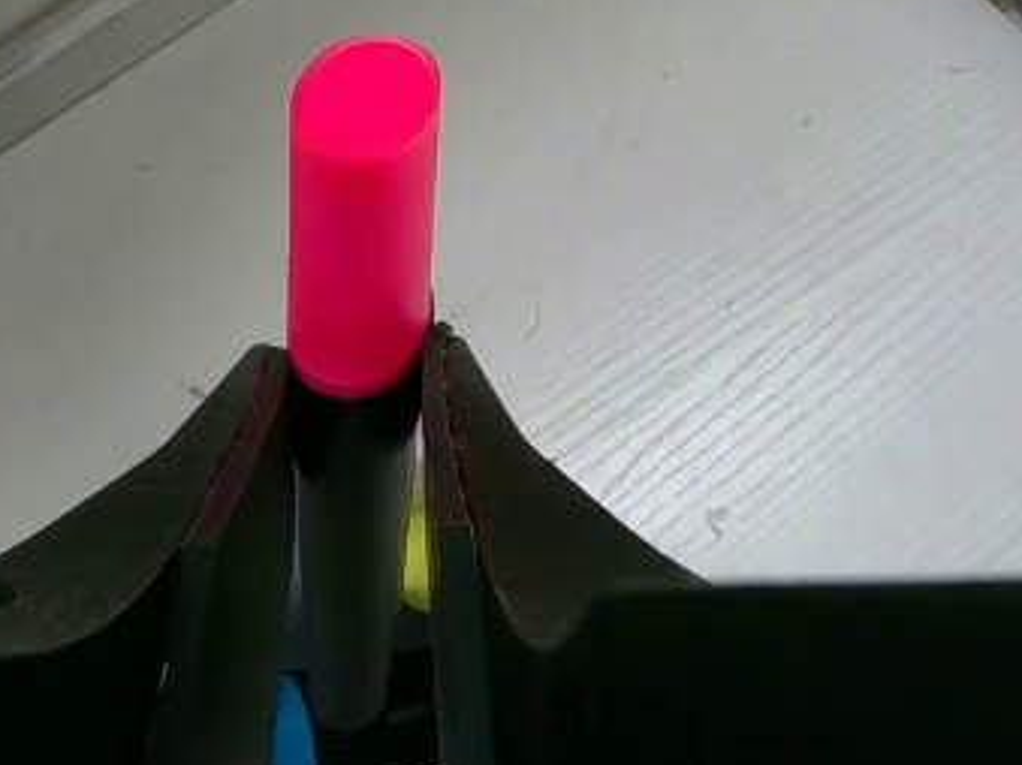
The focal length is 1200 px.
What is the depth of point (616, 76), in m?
0.373
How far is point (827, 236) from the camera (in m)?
0.340
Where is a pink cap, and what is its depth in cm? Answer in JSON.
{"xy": [369, 97], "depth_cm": 12.2}
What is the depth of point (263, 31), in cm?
40.4
